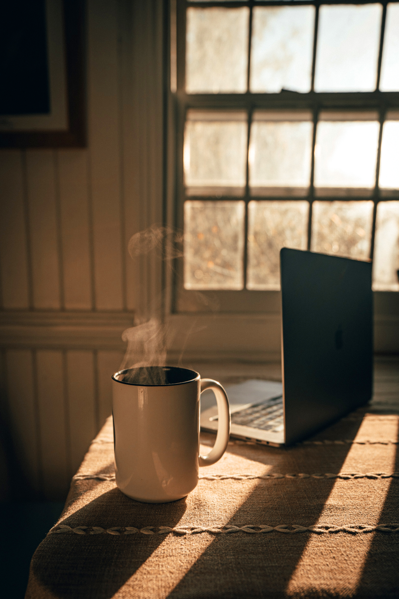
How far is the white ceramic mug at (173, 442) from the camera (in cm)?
45.0
